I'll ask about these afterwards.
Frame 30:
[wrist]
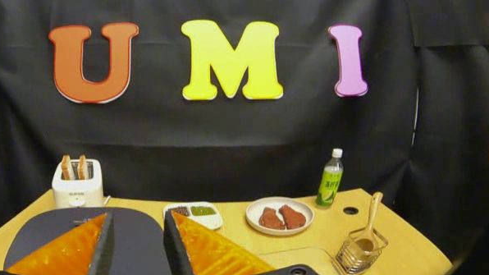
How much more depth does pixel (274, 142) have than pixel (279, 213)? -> Approx. 15.9 cm
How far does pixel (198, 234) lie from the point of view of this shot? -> Approx. 11.8 cm
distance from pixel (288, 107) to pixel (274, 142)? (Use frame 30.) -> Approx. 13.3 cm
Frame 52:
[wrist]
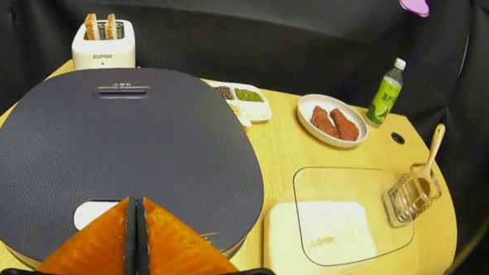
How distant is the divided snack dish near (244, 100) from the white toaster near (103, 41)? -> Approx. 34.7 cm
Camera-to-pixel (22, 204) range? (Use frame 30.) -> Approx. 71.4 cm
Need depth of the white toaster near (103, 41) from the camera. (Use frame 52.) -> Approx. 39.8 cm
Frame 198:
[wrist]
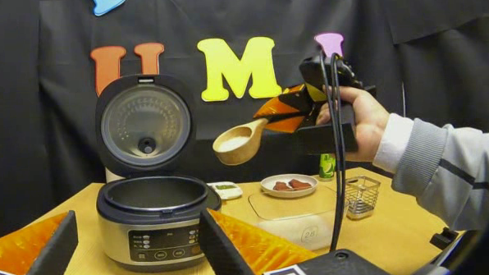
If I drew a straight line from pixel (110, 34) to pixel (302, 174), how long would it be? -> Approx. 106.5 cm
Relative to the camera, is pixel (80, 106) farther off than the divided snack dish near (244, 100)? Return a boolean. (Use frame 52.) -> False
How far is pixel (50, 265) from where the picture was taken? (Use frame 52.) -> Approx. 6.6 cm
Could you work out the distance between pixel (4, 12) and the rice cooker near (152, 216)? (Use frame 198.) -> Approx. 101.4 cm
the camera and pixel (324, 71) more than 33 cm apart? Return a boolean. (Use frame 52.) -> True
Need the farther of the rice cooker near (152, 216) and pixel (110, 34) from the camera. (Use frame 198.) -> Pixel (110, 34)
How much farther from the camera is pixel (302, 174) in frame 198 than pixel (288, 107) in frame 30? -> 27.3 cm
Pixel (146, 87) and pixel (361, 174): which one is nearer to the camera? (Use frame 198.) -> Pixel (146, 87)
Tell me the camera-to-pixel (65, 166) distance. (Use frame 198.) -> Approx. 91.6 cm
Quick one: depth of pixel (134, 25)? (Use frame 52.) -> Approx. 59.7 cm
